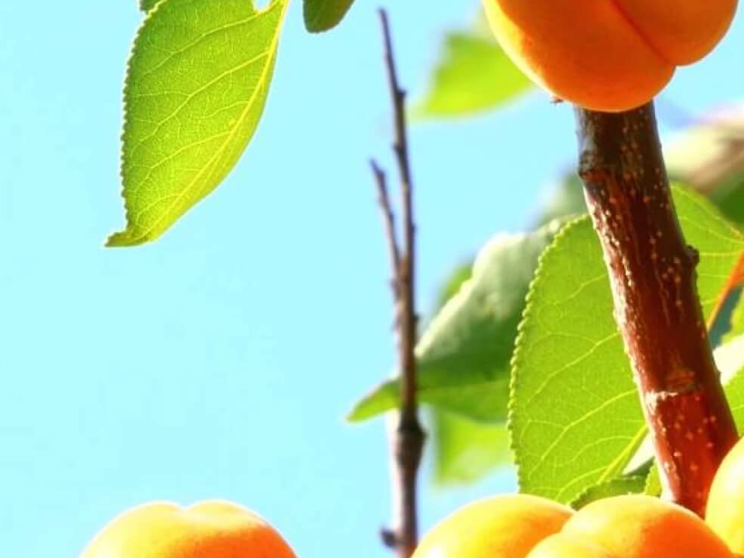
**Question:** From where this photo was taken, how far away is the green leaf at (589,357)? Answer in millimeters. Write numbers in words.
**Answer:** six hundred twenty-six millimetres

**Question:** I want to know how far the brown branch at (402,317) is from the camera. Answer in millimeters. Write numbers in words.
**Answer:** seven hundred seventy-five millimetres

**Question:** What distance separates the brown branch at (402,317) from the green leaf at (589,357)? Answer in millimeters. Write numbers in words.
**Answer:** one hundred fifty-two millimetres

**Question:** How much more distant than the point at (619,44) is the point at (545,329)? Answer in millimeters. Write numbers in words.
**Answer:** ninety-three millimetres

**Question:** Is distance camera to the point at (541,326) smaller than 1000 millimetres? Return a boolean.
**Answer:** true

